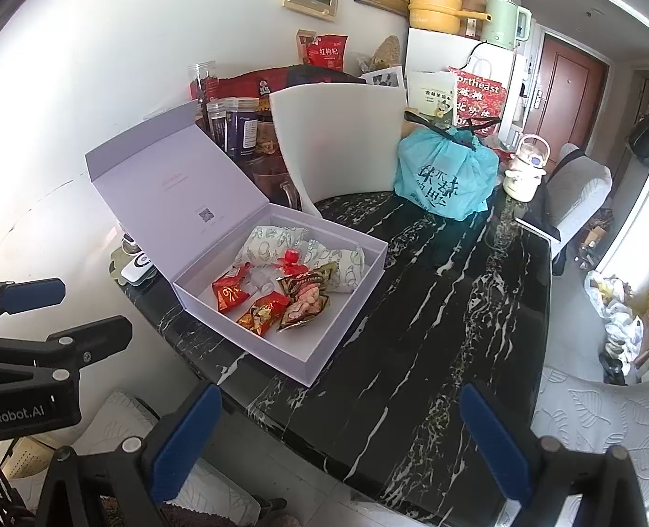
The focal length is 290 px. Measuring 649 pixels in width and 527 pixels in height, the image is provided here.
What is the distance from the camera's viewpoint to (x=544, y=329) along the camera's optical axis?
38.5cm

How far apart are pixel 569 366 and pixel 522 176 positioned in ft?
3.864

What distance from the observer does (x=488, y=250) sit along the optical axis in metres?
0.525

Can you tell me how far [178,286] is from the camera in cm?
36.4

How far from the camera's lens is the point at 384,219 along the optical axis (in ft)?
1.910

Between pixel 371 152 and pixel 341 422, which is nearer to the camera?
pixel 341 422

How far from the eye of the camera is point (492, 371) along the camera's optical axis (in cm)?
33.8

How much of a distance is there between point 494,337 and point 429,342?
11.3 centimetres

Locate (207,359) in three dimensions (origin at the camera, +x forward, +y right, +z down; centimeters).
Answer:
(35.1, -16.0, 12.5)

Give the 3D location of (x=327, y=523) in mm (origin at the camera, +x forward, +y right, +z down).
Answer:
(678, -6, 870)

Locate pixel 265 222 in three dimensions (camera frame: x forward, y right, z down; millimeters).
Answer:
(507, -106, -74)

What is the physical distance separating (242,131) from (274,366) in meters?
0.409

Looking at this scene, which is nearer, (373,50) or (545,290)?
(545,290)

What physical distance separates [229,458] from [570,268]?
242.7 cm

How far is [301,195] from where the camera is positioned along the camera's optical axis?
0.448 meters

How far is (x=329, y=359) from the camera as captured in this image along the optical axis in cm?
35.5

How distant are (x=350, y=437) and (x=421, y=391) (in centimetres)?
10.8

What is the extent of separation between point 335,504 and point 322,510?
0.052m

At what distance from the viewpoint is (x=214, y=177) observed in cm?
46.3

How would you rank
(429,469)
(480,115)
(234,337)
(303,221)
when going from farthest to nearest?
(480,115) > (303,221) > (234,337) > (429,469)

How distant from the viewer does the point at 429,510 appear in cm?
21.0

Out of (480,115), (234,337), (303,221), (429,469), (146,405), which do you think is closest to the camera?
(429,469)
